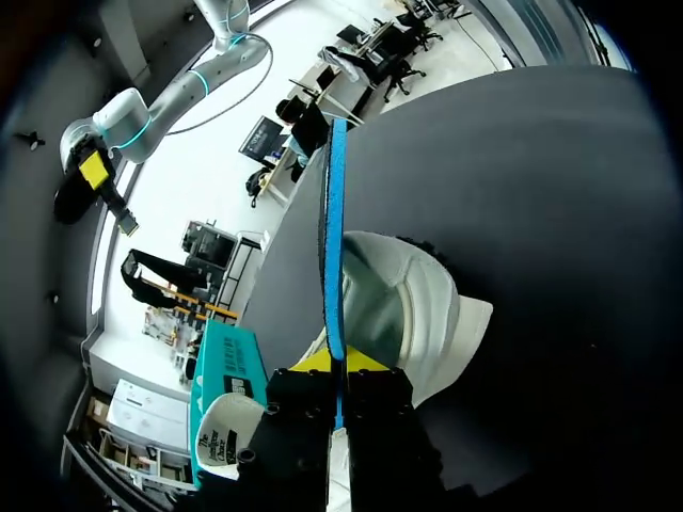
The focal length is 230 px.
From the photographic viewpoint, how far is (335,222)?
83mm

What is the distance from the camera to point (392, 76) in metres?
2.116

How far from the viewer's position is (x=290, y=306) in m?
0.444

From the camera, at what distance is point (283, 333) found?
1.403ft

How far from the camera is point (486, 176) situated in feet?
0.604

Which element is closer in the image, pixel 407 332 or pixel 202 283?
pixel 407 332

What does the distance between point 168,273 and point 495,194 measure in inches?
92.37

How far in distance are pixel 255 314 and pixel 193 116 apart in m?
3.037

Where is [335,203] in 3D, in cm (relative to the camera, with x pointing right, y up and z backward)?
(-0.2, 2.2, -8.3)

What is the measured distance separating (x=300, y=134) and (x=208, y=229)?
1452mm

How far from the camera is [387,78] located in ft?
8.587

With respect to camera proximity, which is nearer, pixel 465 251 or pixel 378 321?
pixel 378 321

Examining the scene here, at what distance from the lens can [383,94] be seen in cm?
262.1

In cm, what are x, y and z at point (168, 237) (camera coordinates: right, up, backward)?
(-220.8, 31.0, -227.6)

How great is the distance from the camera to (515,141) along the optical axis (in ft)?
0.518

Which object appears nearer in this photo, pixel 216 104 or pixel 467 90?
pixel 467 90

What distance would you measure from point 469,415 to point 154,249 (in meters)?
3.277

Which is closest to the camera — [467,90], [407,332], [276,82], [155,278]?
[407,332]

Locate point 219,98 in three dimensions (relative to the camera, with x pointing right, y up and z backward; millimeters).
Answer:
(-1642, 2218, -2144)

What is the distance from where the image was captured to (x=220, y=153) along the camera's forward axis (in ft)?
7.791

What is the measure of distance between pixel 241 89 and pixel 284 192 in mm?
1726

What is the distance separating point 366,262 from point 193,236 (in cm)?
267.9

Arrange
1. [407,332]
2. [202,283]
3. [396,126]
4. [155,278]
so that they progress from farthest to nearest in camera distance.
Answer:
[155,278] → [202,283] → [396,126] → [407,332]
